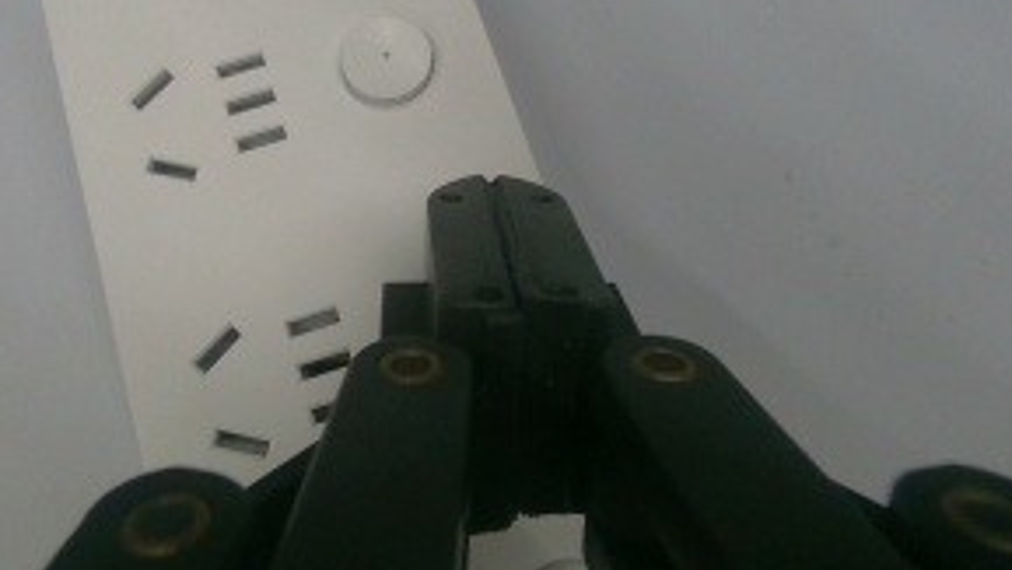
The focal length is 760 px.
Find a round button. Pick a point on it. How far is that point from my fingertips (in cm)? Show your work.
Where the fingertips would meet: pixel (465, 239), depth ≈ 11.2 cm
Round button: pixel (386, 57), depth ≈ 11.7 cm
Forward = object depth - fingertip depth = 11.7 - 11.2 = 0.5 cm
Right of the fingertips ≈ -1.2 cm
Down from the fingertips ≈ -2.8 cm
Straight-line distance = √(forward² + right² + down²) = √(0.5² + (-1.2)² + (-2.8)²) = 3.1 cm
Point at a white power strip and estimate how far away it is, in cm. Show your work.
Pixel: (285, 92)
Edges: (90, 202), (508, 98)
Size in the image = √((508 - 90)² + (202 - 98)²) = 431 px
Physical size ≈ 6.5 cm
Depth = focal length × physical size / size in the image = 760 × 6.5 / 431 = 11.5 cm
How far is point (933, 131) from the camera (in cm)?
14.7
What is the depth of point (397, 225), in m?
0.11
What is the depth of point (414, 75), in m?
0.12
